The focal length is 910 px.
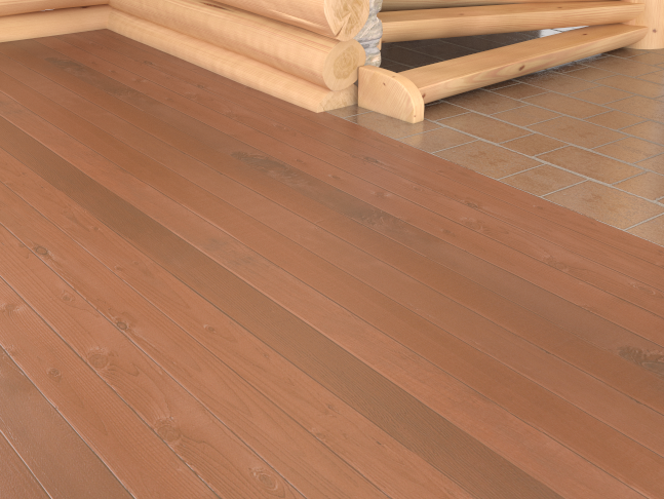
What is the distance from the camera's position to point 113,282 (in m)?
3.83

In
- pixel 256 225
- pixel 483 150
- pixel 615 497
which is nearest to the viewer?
pixel 615 497

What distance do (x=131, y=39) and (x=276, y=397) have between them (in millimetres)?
5357

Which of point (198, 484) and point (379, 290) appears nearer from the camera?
point (198, 484)

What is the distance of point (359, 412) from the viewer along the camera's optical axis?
3.04 meters

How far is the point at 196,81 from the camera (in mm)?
6580

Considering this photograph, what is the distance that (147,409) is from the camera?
3044mm

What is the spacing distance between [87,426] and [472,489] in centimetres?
123

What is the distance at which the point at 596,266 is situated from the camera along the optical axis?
4.00m

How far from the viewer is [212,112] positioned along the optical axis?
19.5 feet

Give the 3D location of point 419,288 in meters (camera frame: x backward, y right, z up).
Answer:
(-3.81, 0.37, -0.16)

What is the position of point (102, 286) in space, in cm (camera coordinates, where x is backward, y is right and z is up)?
(-379, -95, -15)

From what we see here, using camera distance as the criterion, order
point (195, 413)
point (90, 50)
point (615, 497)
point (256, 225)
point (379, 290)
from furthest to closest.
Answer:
point (90, 50) > point (256, 225) > point (379, 290) > point (195, 413) > point (615, 497)

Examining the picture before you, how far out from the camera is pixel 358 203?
15.1ft

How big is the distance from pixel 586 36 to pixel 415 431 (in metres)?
5.18

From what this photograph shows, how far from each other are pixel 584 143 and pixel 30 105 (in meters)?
3.57

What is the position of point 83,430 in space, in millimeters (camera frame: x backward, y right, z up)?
(-2942, -789, -575)

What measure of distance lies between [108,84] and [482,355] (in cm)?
410

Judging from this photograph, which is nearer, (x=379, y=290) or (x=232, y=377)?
(x=232, y=377)

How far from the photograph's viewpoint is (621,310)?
3.65 meters

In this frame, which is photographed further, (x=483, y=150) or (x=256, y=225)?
(x=483, y=150)

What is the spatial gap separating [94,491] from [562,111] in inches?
172

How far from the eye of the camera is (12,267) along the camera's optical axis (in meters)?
3.95
